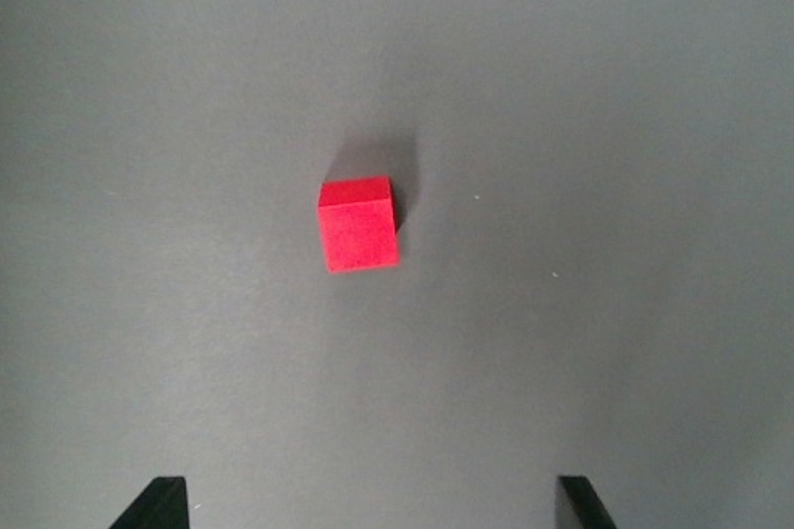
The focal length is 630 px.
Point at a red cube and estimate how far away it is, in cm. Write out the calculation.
Location: (354, 207)
Endpoints: (352, 180), (362, 269)
Apparent span = √((362 − 352)² + (269 − 180)²) = 90 px
True span ≈ 4.5 cm
Depth = focal length × true span / apparent span = 630 × 4.5 / 90 = 31.5 cm
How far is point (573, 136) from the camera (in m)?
0.327
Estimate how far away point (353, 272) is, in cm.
35.4
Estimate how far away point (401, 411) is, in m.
0.405
